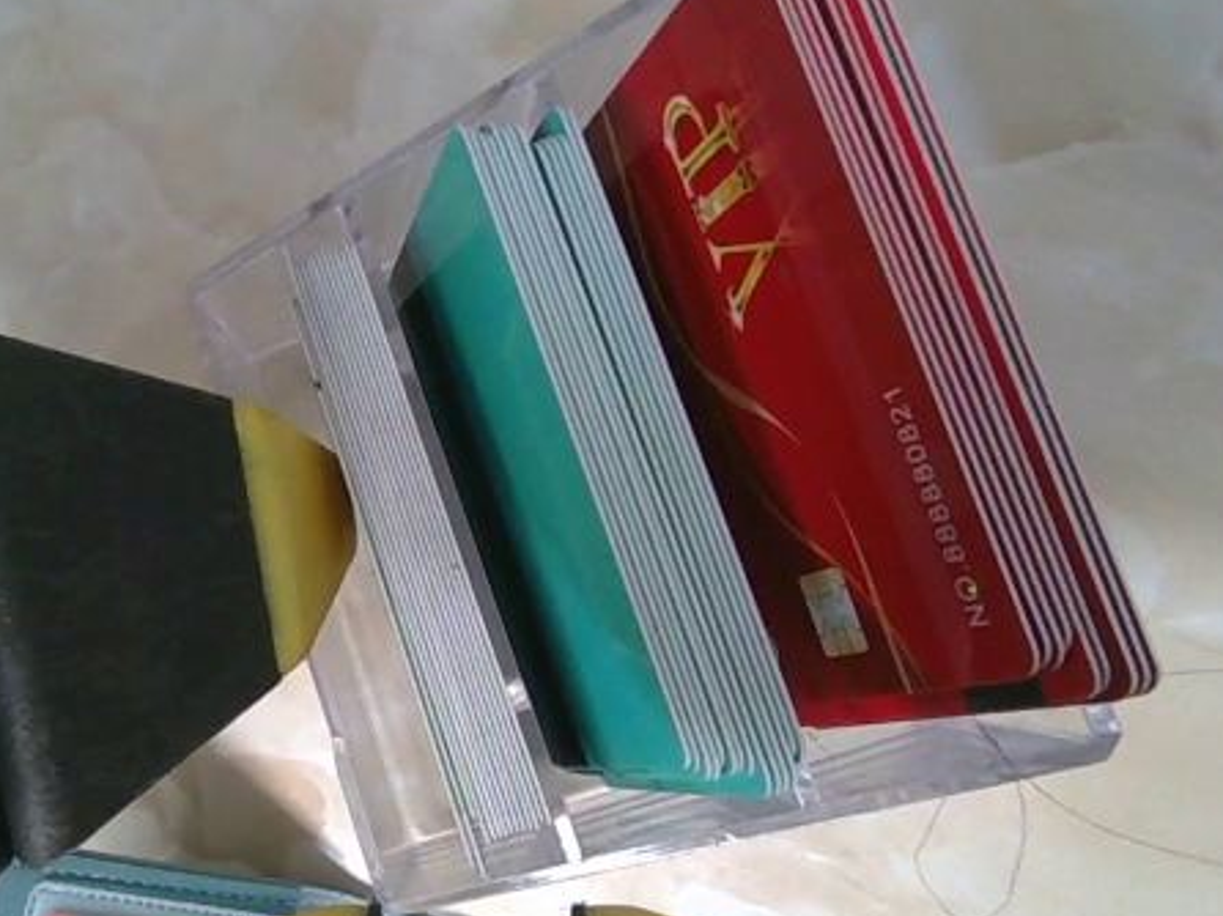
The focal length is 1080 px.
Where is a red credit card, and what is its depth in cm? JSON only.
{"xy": [884, 588], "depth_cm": 12.3}
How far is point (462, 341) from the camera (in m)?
0.146
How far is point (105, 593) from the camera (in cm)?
12.5
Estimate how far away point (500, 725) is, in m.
0.143
